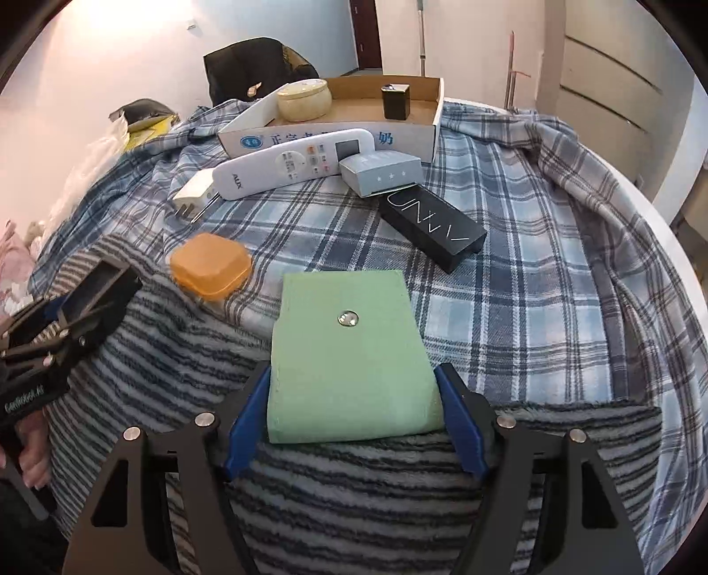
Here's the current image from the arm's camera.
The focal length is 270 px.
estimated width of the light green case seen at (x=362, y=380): 6.7 centimeters.
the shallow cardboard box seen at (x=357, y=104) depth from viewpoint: 31.8 centimeters.
